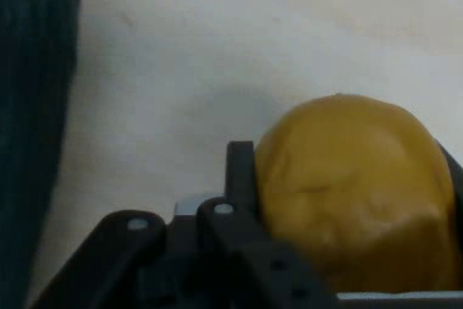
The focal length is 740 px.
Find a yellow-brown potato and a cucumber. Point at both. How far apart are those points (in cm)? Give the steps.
Yellow-brown potato: at (351, 194), depth ≈ 14.8 cm
Cucumber: at (18, 82), depth ≈ 21.4 cm
Offset in the image plane ≈ 8.7 cm
Depth offset = 21.4 − 14.8 = 6.6 cm
Total distance = √(offset in the image plane² + depth offset²) = √(8.7² + 6.6²) = 10.9 cm
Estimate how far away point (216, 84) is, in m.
0.24
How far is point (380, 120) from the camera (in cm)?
16.3
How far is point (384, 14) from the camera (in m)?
0.23
